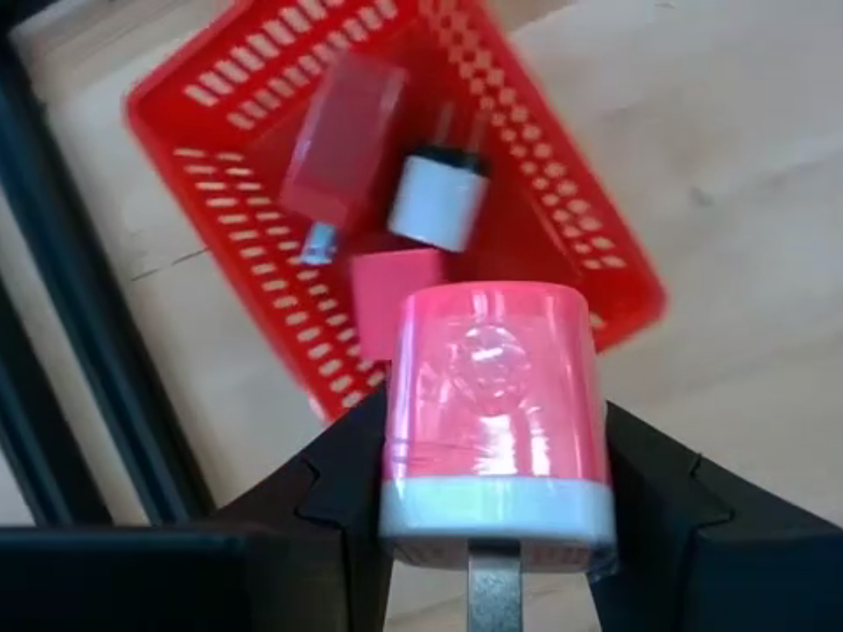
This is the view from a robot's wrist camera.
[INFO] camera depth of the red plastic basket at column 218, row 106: 20.9 cm
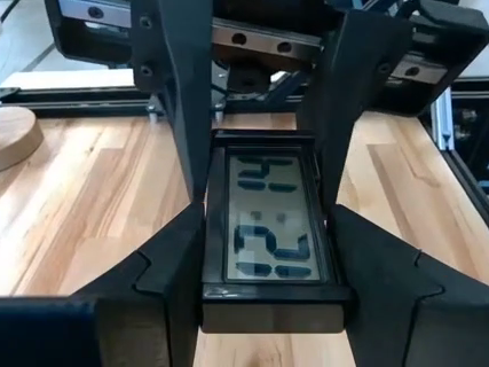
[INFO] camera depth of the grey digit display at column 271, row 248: 9.2 cm
